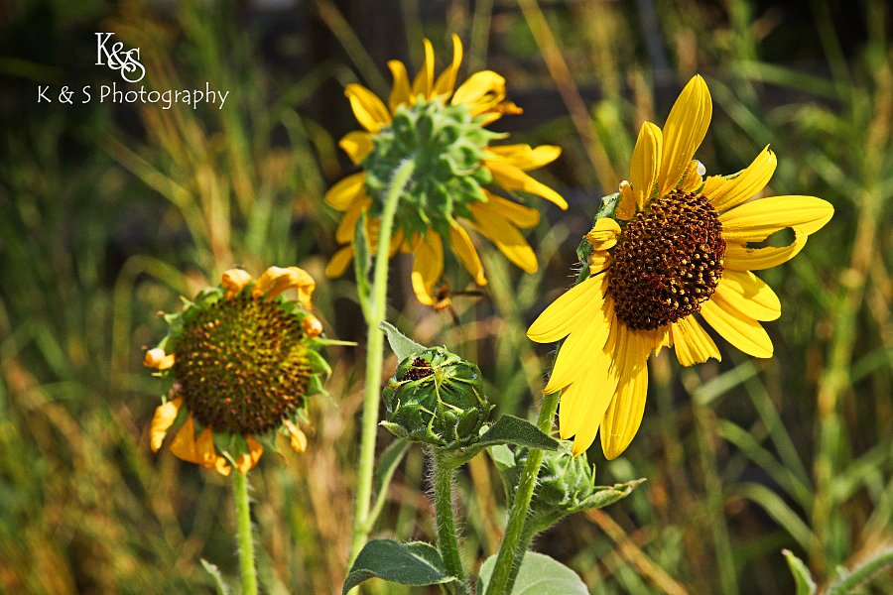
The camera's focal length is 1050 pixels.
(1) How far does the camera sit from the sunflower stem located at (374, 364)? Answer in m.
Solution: Relative to the camera, the sunflower stem located at (374, 364) sits at a depth of 0.278 m.
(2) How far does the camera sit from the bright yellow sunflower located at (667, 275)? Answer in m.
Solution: Relative to the camera, the bright yellow sunflower located at (667, 275) sits at a depth of 0.237 m.
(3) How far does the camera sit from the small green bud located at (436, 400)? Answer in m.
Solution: Relative to the camera, the small green bud located at (436, 400) sits at a depth of 0.233 m.
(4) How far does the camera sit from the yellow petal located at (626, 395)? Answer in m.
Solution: Relative to the camera, the yellow petal located at (626, 395) sits at a depth of 0.241 m.
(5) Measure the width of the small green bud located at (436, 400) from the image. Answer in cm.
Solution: The estimated width of the small green bud located at (436, 400) is 2.3 cm.
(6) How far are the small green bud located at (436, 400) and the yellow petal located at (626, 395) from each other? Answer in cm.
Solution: Taking depth into account, the small green bud located at (436, 400) and the yellow petal located at (626, 395) are 4.4 cm apart.
